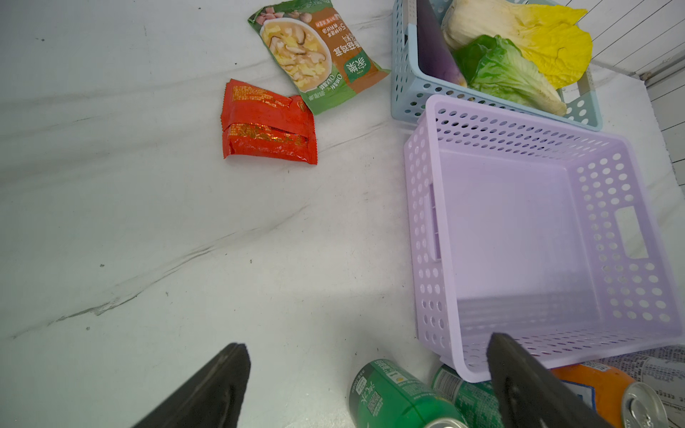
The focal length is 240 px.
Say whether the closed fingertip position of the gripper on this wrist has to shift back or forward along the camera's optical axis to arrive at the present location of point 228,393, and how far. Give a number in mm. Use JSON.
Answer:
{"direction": "back", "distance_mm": 20}

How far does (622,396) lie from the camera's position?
193 mm

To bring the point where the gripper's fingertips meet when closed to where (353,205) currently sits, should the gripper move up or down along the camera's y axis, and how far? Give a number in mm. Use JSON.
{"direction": "up", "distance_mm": 60}

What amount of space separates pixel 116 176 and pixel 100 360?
0.479 ft

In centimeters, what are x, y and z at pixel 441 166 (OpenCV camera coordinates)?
(12.5, -6.3, 33.5)

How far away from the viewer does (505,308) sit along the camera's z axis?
1.041 feet

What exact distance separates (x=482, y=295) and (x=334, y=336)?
0.197m

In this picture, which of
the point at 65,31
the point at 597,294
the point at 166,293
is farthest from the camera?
the point at 597,294

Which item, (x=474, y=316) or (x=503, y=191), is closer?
(x=474, y=316)

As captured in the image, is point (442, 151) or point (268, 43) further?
point (442, 151)

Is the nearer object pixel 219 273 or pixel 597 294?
pixel 219 273

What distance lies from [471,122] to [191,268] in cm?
33.5

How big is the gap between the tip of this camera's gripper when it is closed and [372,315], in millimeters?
179

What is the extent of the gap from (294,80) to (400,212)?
0.199 metres

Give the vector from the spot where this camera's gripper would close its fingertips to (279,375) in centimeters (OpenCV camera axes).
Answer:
(-6.8, 9.1, 13.1)

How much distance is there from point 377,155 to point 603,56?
63.5cm

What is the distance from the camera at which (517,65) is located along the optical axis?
294 millimetres

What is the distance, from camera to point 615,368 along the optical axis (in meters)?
0.217

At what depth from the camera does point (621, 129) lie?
0.508 m

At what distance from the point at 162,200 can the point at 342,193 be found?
0.180 meters

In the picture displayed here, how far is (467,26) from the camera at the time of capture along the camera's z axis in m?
0.328

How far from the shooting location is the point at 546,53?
32.7 cm

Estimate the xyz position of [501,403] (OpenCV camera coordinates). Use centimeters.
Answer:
(5.5, 6.6, 8.9)

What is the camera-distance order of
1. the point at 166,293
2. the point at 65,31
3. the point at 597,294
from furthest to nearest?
1. the point at 597,294
2. the point at 65,31
3. the point at 166,293

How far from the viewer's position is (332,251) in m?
0.267

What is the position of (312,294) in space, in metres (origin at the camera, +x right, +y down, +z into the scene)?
(-0.040, 0.078, 0.251)

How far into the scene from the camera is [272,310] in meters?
0.236
